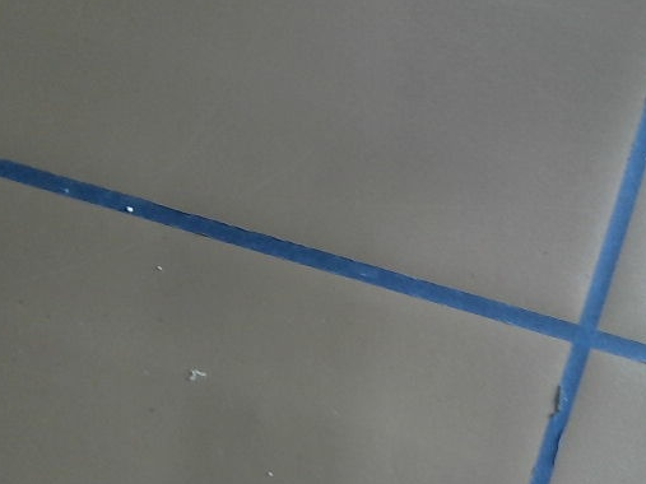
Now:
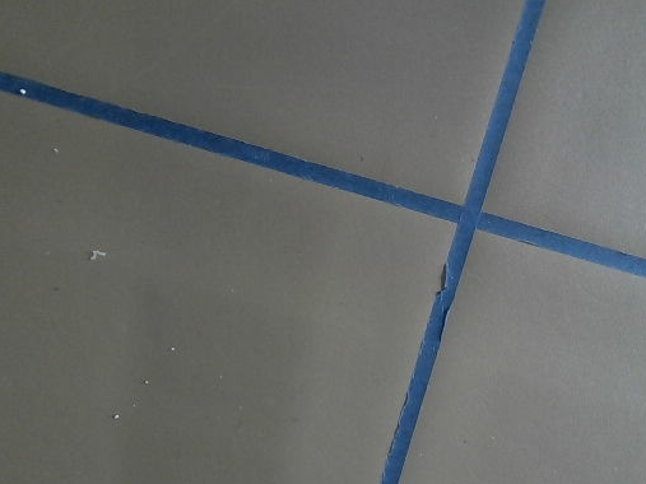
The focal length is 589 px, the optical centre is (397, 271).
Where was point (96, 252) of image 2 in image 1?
[195, 372]
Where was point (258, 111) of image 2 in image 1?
[367, 228]
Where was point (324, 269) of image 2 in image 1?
[432, 390]
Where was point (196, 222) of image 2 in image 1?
[301, 341]
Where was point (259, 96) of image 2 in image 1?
[368, 213]
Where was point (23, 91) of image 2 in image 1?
[130, 208]
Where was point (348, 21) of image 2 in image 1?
[460, 138]
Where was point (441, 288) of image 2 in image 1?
[554, 410]
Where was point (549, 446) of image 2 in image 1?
out of view
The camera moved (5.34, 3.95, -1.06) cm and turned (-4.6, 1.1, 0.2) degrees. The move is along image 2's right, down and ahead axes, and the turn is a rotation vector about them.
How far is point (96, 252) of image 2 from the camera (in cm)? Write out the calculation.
Match in image 1: (195, 372)
Lens distortion: small
Corrected for the turn = (195, 372) rotated by (4.6, -1.1, -0.2) degrees = (185, 325)
Shift in x = 185 - 96 = 89 px
Pixels from centre = 185 - 397 = -212 px
Depth = (focal length * move right - pixels from centre * move ahead) / shift = (589 * 5.34 - (-212) * (-1.06)) / 89 = (3145.26 - 224.72) / 89 = 2920.54 / 89 = 32.8 cm
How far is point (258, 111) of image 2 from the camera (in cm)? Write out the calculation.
Match in image 1: (367, 228)
Lens distortion: small
Corrected for the turn = (367, 228) rotated by (4.6, -1.1, -0.2) degrees = (355, 180)
Shift in x = 355 - 258 = 97 px
Pixels from centre = 355 - 397 = -42 px
Depth = (focal length * move right - pixels from centre * move ahead) / shift = (589 * 5.34 - (-42) * (-1.06)) / 97 = (3145.26 - 44.52) / 97 = 3100.74 / 97 = 32.0 cm
